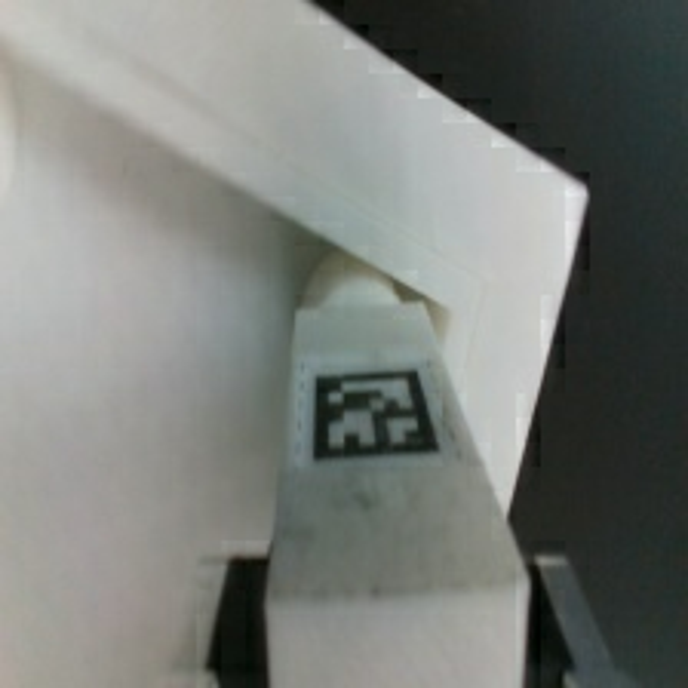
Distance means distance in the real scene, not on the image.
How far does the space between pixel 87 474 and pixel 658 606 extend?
0.198m

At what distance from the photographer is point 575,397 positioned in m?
0.161

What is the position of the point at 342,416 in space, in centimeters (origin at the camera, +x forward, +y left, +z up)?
(8.3, 0.1, -0.7)

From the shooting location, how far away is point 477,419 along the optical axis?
5.00 inches

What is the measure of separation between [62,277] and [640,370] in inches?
7.10

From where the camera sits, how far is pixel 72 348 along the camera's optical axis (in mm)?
144

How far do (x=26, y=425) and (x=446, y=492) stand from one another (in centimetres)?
13.5

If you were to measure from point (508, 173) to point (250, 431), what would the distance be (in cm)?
8.6

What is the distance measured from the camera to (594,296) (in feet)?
0.510

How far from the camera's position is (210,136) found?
0.363 feet

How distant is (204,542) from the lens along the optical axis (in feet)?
0.513

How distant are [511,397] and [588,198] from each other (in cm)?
5.1

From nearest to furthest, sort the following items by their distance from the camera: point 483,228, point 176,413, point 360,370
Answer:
1. point 360,370
2. point 483,228
3. point 176,413

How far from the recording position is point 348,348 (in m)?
0.097

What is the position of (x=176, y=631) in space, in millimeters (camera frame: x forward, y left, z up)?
(161, 57, -54)

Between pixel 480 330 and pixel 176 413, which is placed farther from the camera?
pixel 176 413

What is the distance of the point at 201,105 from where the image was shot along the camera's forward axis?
10.9cm

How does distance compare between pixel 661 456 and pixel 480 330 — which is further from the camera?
pixel 661 456

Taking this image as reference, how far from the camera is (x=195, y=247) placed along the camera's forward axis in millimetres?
141

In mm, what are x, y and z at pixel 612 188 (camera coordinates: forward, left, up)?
(150, -81, 26)

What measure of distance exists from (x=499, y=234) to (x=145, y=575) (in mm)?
123

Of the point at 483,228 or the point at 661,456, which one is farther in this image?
the point at 661,456

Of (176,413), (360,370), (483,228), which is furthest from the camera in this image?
(176,413)
